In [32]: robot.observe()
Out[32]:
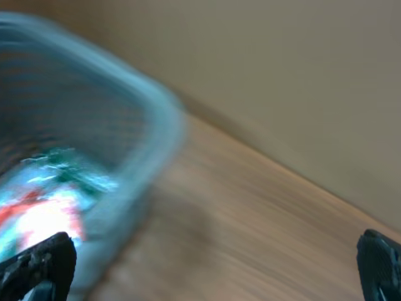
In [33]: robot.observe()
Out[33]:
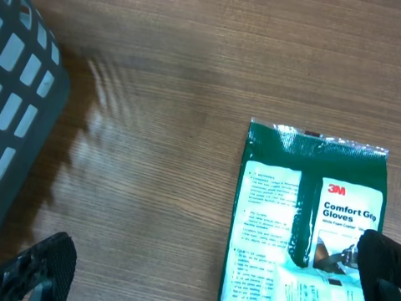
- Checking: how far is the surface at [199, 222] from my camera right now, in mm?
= 251
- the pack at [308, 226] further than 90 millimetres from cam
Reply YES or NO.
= YES
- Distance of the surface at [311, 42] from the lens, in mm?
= 290
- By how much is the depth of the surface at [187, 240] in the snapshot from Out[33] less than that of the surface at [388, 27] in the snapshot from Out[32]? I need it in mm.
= 92
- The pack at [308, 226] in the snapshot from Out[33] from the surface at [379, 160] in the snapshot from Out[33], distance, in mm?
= 100
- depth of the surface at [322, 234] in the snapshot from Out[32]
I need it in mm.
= 552
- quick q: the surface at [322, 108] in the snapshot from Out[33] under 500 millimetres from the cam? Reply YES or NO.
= YES
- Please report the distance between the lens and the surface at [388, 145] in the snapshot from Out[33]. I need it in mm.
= 261
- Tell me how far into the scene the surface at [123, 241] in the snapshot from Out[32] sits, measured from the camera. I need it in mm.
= 497
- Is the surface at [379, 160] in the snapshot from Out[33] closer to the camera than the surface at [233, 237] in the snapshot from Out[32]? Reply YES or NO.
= YES
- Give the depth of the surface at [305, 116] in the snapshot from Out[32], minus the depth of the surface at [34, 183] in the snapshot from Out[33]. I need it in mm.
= 246
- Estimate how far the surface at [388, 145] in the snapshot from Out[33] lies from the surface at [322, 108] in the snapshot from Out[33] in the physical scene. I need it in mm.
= 75
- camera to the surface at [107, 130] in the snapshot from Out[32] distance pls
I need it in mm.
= 398
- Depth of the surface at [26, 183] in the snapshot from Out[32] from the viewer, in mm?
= 472
